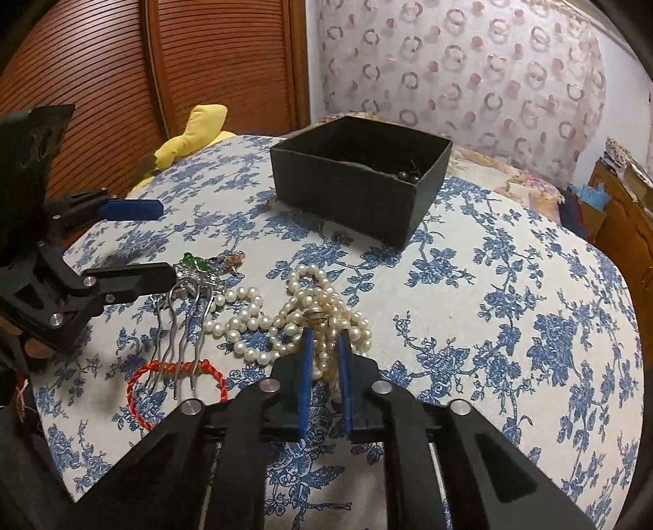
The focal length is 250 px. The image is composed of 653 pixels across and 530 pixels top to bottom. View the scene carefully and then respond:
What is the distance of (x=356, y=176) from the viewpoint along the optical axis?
166mm

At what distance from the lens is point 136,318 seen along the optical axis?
15.0 centimetres

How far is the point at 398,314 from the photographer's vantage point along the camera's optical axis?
0.15m

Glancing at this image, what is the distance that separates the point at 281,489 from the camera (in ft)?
0.27

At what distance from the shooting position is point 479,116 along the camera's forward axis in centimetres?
140.2

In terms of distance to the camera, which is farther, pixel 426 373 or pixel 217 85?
pixel 217 85

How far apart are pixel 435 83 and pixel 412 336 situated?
204.0 centimetres

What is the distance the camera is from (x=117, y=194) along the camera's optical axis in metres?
0.62

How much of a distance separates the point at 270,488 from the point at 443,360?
0.377ft

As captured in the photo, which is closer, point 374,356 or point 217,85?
point 374,356

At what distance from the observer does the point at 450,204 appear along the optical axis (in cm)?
23.0

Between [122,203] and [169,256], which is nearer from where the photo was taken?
[122,203]

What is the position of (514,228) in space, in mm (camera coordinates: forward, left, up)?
(206, -190, 39)

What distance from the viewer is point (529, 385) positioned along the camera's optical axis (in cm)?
10.5

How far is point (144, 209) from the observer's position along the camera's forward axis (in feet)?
0.56

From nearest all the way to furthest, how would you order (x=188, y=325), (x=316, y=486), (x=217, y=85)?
(x=316, y=486), (x=188, y=325), (x=217, y=85)

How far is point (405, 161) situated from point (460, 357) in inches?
8.23

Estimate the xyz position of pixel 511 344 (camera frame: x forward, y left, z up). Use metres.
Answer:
(0.127, -0.120, -0.050)

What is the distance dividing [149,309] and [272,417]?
0.15 meters

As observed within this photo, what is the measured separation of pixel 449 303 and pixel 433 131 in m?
2.04

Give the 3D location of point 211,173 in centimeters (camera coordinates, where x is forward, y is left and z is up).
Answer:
(30.2, 15.3, 12.4)

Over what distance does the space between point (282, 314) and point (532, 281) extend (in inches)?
7.80

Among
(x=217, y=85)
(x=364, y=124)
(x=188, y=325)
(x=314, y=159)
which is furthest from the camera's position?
(x=217, y=85)
